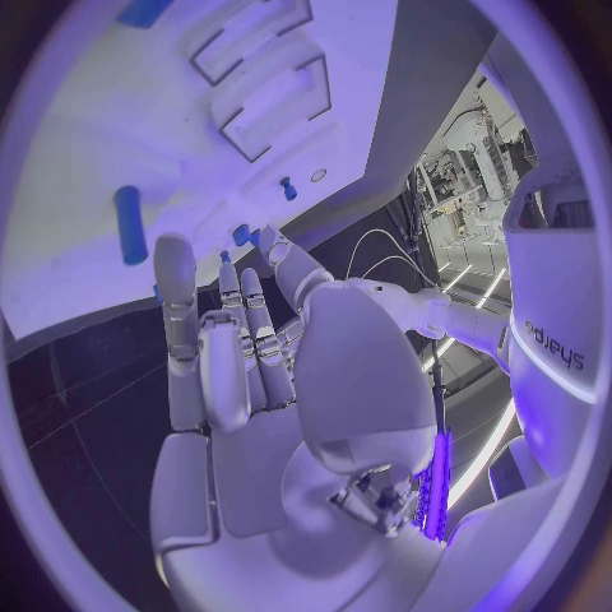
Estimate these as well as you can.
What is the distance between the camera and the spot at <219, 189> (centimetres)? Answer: 13.8
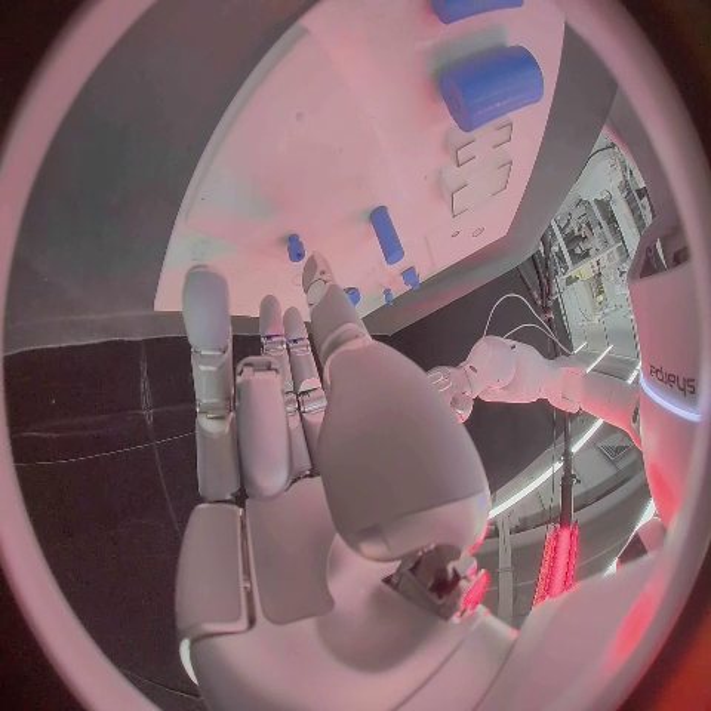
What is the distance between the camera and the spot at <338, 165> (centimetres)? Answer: 11.4
